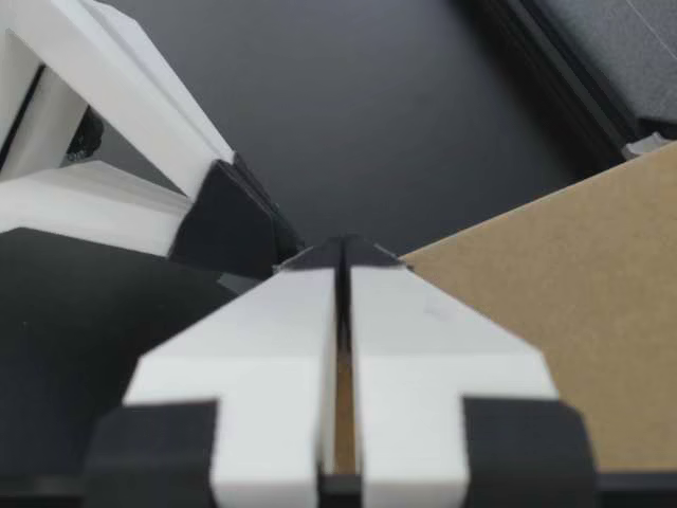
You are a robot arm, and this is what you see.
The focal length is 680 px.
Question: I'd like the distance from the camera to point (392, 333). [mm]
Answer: Around 74 millimeters.

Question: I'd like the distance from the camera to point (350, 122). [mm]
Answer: Around 324 millimeters.

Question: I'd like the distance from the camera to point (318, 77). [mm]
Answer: Around 332 millimeters.

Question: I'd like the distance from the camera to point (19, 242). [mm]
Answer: Around 287 millimeters.

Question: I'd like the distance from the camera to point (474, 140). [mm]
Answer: Around 326 millimeters.

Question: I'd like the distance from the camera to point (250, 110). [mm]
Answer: Around 323 millimeters.

